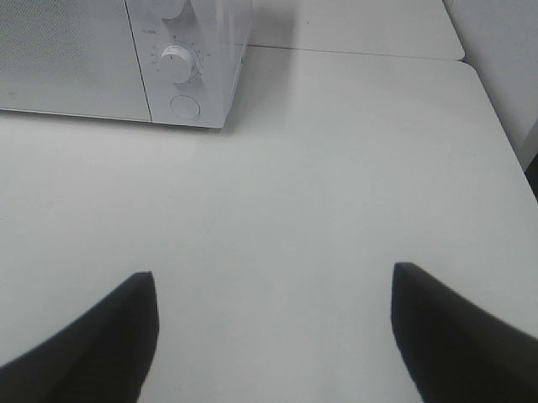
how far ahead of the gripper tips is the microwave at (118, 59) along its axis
0.393 m

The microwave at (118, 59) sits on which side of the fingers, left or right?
left

